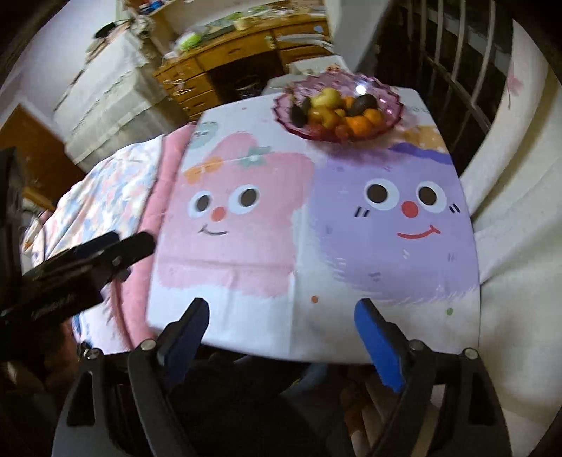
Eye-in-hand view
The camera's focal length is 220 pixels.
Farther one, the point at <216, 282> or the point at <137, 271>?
The point at <137, 271>.

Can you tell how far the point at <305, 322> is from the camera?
321 millimeters.

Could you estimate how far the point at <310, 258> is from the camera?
352 millimeters.

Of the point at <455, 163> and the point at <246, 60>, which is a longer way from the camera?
The point at <246, 60>.

